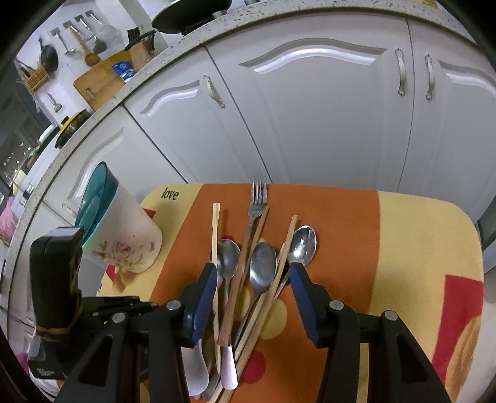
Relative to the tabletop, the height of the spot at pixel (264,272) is 1.5cm.
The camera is 18.2cm above the tabletop.
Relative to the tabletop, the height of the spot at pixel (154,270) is 0.0cm.
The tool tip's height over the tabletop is 6.3cm.
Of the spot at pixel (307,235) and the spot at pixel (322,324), the spot at pixel (322,324) is higher.
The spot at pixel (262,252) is 1.9cm above the tabletop.
